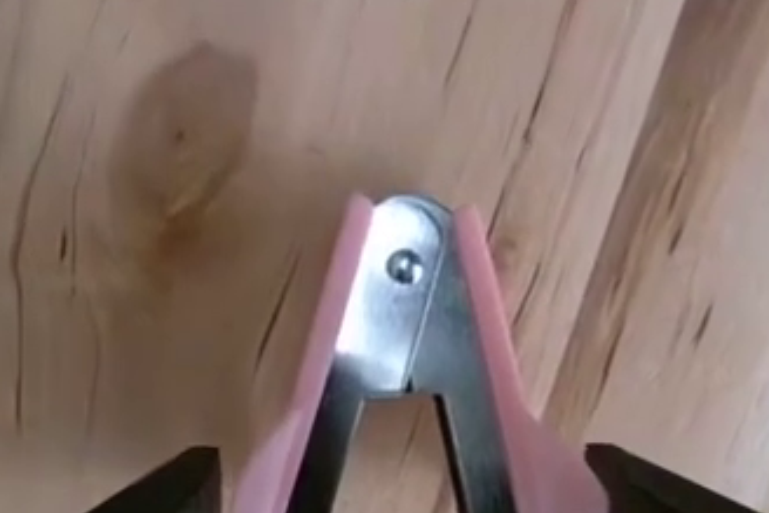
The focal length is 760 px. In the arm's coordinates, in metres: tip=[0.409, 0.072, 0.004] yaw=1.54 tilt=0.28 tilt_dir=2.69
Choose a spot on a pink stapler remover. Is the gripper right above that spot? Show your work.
Pink stapler remover: at (411, 329)
Where the gripper would land: (395, 457)
Error right in the picture ≈ -0.001 m
Error up in the picture ≈ 0.022 m
Picture right, in the arm's axes = (cos(yaw), sin(yaw)) = (cos(1.54), sin(1.54)) = (0.031, 1.000)
Picture up, in the arm's axes = (-sin(yaw), cos(yaw)) = (-1.000, 0.031)
Move = error right × picture right + error up × picture up = -0.001 × (0.031, 1.000) + 0.022 × (-1.000, 0.031) = (-0.022, 0.000) m
Target = tip + move = (0.409, 0.072) + (-0.022, 0.000) = (0.387, 0.072) m
Length of the move = √((-0.022)² + 0.000²) = 0.022 m
Lined up (within 0.02 m)? 0.022 ≥ 0.02, so no
